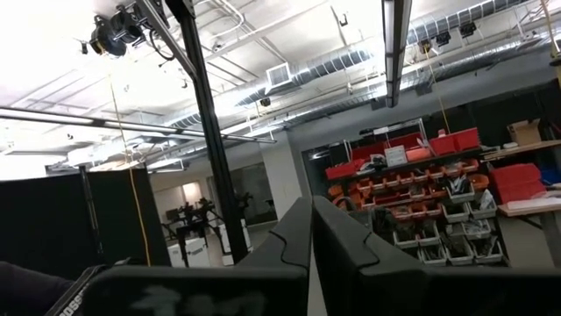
What distance separates pixel (481, 147) from pixel (529, 36)? Report lengths in meters. Tell me briefly.
=> Estimated: 3.21 metres.
Pixel (473, 47) is further than pixel (481, 147) by how much? Report lengths in meters. Answer in a sentence.
=> My estimate is 2.08 metres.
Which of pixel (473, 137) and pixel (529, 36) is the camera farther from? Tell me briefly.
=> Farther: pixel (529, 36)
Not the pixel distance, the real one: how far is pixel (201, 261) from pixel (473, 47)? Report lengths in meters. Tell me briefly.
=> Approximately 4.78 metres.
Which is nearer in depth, pixel (201, 261) or pixel (60, 147)? Tell me briefly.
=> Closer: pixel (201, 261)
For this image, determine the depth of pixel (422, 21). Report lengths in meters. Answer in a sentence.
=> Pixel (422, 21) sits about 3.45 metres away.
dist pixel (60, 147) to pixel (473, 137)? Report lengths in meters. Tell me briefly.
=> About 5.20 metres.
